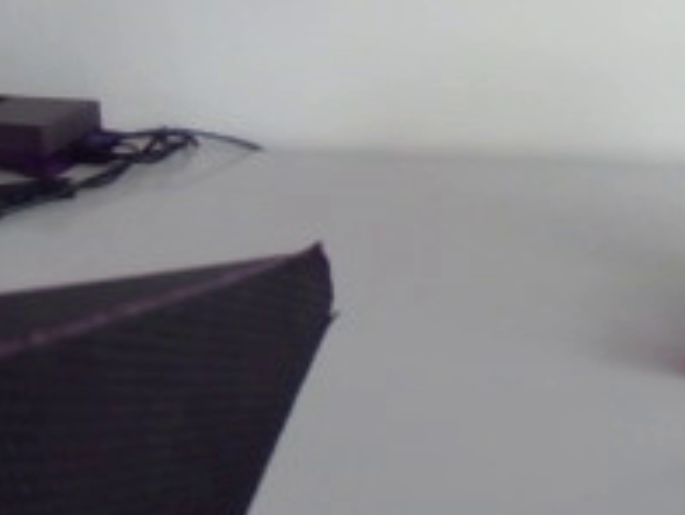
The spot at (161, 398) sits 80 millimetres from the camera.
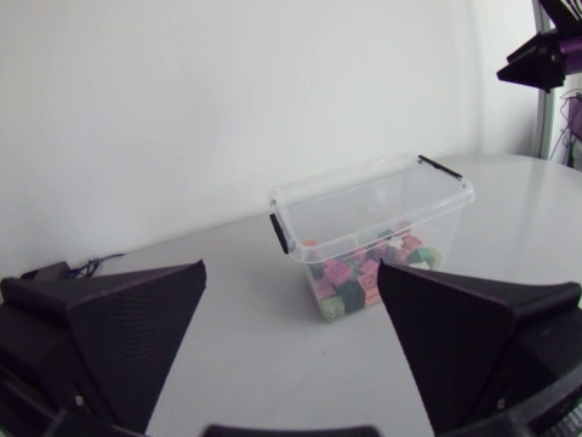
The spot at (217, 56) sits 532 millimetres from the camera.
